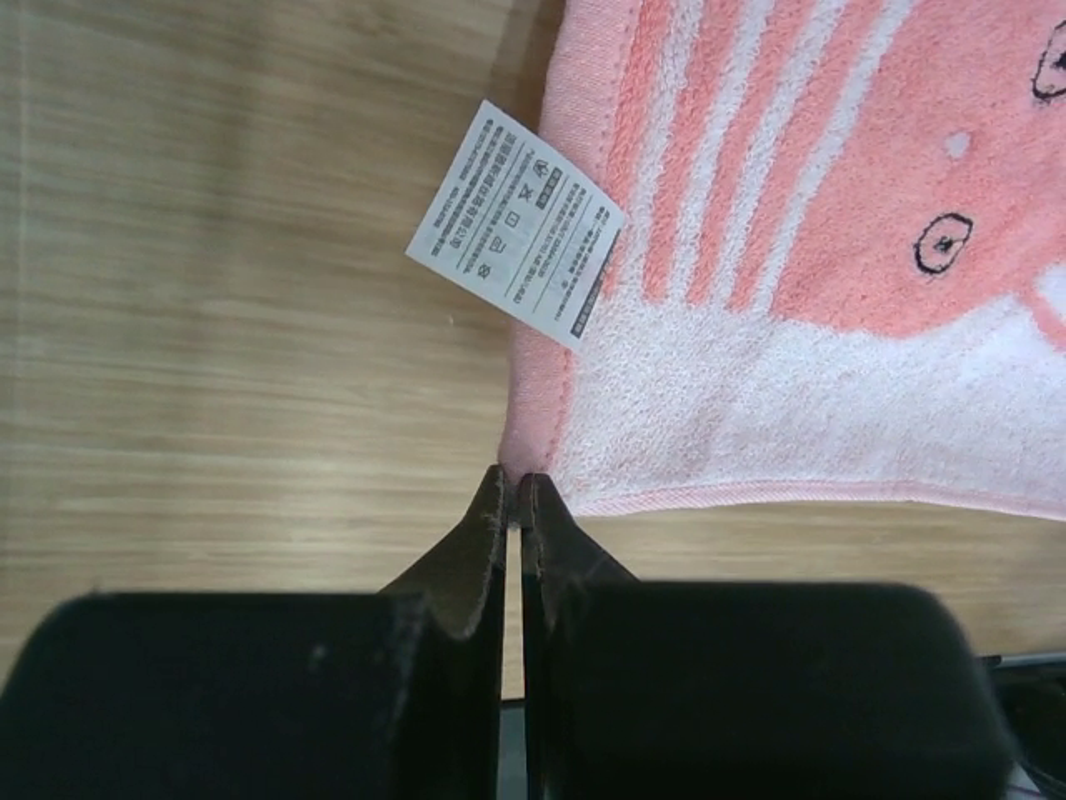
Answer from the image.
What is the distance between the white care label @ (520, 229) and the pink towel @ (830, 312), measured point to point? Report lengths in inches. The distance is about 4.2 in.
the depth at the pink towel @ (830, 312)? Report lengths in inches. Maybe 7.8 in.
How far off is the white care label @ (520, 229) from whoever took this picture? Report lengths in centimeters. That's 14.6 cm.
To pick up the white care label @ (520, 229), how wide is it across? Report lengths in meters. 0.044 m or so.
